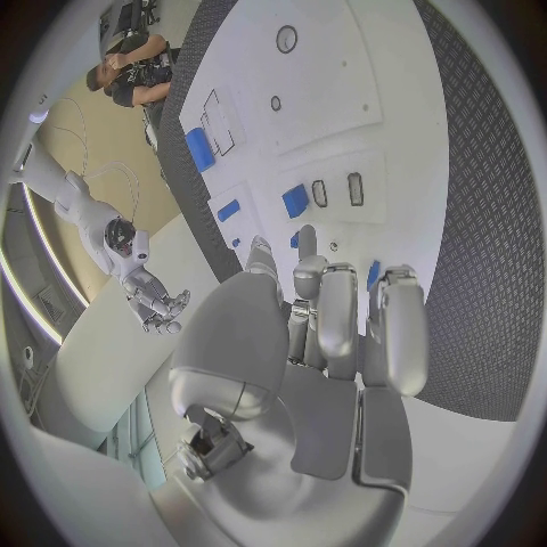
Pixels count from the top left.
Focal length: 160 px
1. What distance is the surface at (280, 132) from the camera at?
about 13.0 cm
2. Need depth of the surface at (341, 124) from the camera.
about 9.3 cm
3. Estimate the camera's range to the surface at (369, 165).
about 9.9 cm
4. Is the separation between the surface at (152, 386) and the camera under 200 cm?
yes
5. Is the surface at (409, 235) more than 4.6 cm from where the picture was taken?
yes
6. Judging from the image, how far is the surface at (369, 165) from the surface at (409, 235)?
about 6.1 cm
